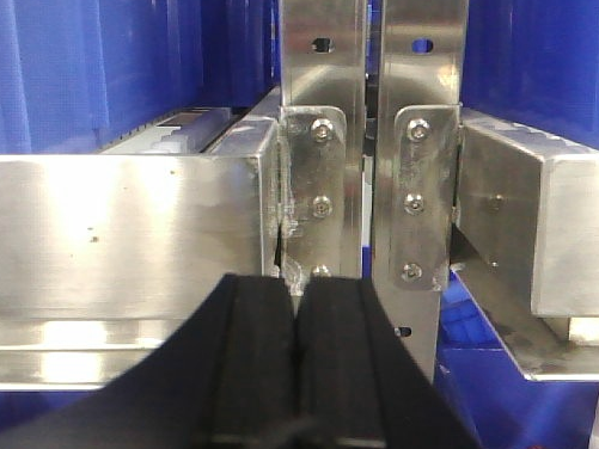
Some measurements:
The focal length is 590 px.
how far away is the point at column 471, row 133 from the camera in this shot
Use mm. 337mm
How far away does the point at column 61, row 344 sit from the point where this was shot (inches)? 10.0in
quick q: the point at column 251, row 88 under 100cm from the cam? Yes
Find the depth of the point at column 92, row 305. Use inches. 9.5in
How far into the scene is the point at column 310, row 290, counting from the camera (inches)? 4.2in
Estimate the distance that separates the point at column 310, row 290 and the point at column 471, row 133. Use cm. 25.9cm
